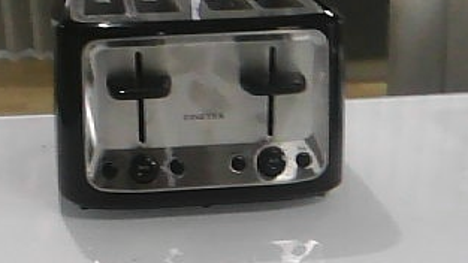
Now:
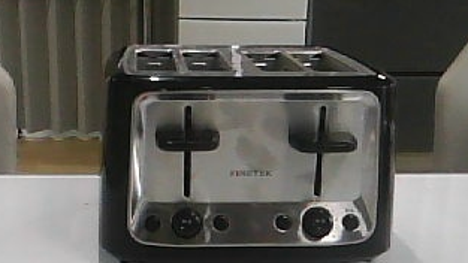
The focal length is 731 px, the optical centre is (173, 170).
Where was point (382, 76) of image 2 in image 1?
[329, 13]
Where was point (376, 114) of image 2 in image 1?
[324, 52]
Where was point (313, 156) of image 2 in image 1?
[264, 98]
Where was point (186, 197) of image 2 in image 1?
[141, 143]
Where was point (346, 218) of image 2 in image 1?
[299, 156]
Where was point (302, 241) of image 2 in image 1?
[258, 180]
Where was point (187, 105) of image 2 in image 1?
[137, 51]
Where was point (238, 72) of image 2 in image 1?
[187, 14]
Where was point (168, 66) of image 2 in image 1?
[116, 6]
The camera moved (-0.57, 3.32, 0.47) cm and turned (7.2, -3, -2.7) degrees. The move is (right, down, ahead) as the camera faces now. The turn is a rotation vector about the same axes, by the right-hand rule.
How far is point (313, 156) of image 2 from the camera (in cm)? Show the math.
In image 1: (264, 98)
Lens distortion: small
Without the rotation = (264, 98) rotated by (-7.2, 3, 2.7) degrees = (304, 195)
Parallax in y = 195 − 156 = 39 px
Pixels from centre = 195 − 170 = 25 px
Depth = (focal length × move down − pixels from centre × move ahead) / parallax = (731 × 3.32 − 25 × 0.47) / 39 = (2426.92 − 11.75) / 39 = 2415.17 / 39 = 61.9 cm
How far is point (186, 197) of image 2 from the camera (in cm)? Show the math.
In image 1: (141, 143)
Lens distortion: small
Without the rotation = (141, 143) rotated by (-7.2, 3, 2.7) degrees = (178, 234)
Parallax in y = 234 − 197 = 37 px
Pixels from centre = 234 − 170 = 64 px
Depth = (focal length × move down − pixels from centre × move ahead) / parallax = (731 × 3.32 − 64 × 0.47) / 37 = (2426.92 − 30.08) / 37 = 2396.84 / 37 = 64.8 cm
